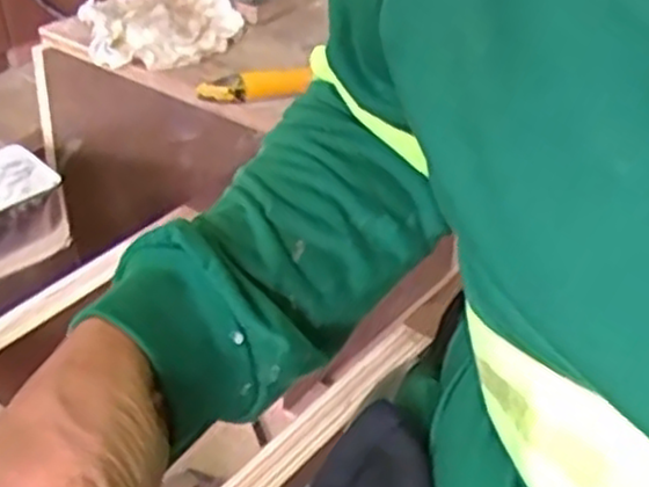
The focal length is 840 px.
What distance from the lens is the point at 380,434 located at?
36.8 cm

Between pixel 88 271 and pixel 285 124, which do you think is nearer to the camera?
pixel 285 124

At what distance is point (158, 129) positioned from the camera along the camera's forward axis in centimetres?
101.9

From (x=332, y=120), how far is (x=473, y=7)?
16.2 cm

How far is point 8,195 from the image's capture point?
2.596 feet

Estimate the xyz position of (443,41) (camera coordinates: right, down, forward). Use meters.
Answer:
(0.038, -0.065, 0.270)

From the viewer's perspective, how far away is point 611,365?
0.794 ft

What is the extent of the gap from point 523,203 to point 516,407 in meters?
0.083

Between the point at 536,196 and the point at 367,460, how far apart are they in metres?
0.158

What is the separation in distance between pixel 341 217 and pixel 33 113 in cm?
163.9

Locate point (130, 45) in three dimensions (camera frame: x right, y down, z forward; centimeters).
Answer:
(-18.6, -18.9, 79.2)

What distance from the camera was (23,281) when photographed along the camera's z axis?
0.818m

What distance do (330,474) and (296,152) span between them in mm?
150

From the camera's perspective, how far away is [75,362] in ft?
0.943

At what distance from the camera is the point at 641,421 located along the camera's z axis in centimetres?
23.7

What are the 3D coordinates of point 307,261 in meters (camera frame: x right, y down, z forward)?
(-0.008, 0.008, 0.382)

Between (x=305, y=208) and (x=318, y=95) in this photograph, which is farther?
(x=318, y=95)

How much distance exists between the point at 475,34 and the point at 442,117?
30mm

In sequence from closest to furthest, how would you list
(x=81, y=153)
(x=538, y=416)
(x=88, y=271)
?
(x=538, y=416) < (x=88, y=271) < (x=81, y=153)

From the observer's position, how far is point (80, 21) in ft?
2.754

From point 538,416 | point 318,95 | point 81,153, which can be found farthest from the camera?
point 81,153

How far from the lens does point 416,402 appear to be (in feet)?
1.380

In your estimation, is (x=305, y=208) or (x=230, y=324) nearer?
(x=230, y=324)
